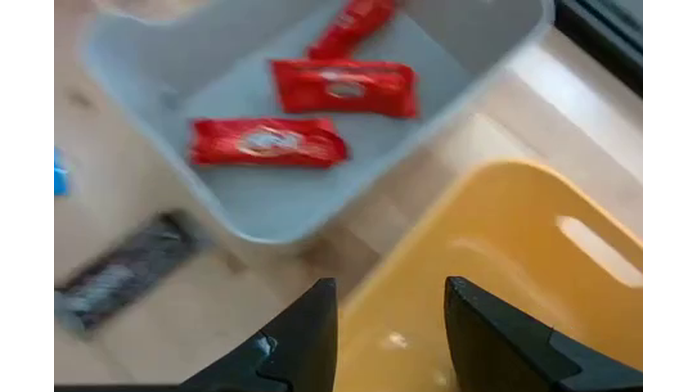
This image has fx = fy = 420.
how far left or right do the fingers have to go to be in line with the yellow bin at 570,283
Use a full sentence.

For the fingers to line up with the yellow bin at 570,283, the hand should shift 101mm right.

